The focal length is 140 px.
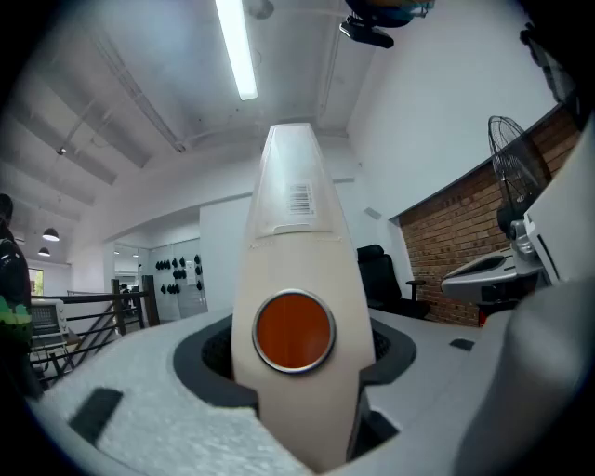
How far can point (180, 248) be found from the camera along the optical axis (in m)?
3.54

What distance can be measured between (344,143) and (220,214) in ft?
7.22

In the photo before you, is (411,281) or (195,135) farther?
(195,135)

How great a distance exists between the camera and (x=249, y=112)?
169.7 centimetres

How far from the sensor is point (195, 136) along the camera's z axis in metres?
1.62

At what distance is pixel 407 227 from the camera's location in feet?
4.90

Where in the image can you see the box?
(293, 233)

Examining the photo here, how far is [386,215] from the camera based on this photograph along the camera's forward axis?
5.363 ft

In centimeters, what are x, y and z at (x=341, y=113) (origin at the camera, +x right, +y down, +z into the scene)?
(69.9, -197.3, 176.3)

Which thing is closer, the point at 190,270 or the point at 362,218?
the point at 362,218

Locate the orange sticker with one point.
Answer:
(295,332)

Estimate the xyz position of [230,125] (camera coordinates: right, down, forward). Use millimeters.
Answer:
(-1106, -1836, 1803)

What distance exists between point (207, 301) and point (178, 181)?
1942 millimetres

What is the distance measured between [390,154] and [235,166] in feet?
6.83

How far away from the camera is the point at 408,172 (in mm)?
1178

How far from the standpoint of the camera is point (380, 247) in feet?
5.21

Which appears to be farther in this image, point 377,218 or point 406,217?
point 377,218

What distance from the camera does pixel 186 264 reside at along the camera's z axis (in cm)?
345.7

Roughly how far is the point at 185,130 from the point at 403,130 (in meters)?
3.12
